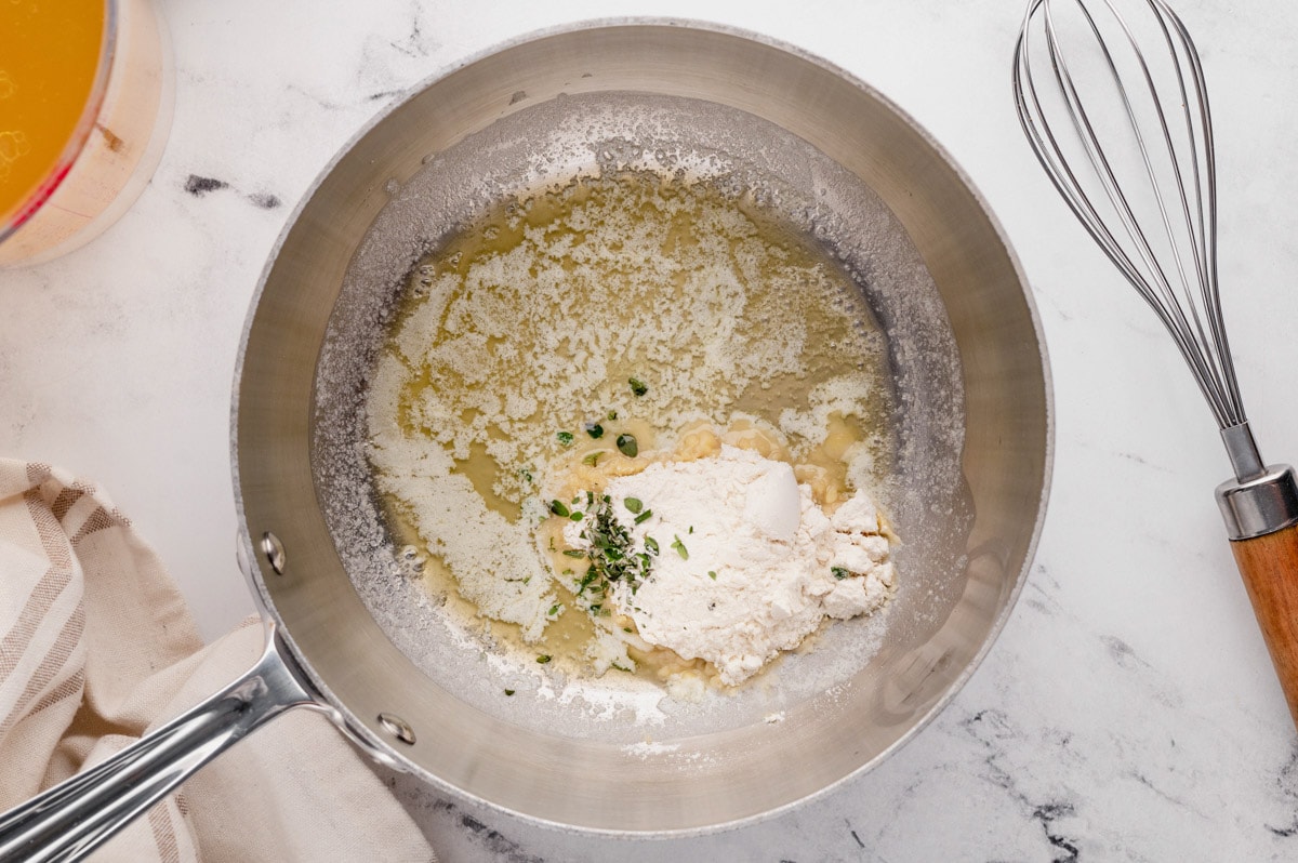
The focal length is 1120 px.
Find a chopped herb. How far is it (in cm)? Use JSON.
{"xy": [608, 552], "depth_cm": 36.1}
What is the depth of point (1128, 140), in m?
0.37
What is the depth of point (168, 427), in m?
0.36
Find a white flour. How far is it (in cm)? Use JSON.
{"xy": [742, 559], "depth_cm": 34.6}
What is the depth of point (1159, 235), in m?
0.37
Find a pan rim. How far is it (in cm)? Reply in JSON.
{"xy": [255, 301], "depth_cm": 32.0}
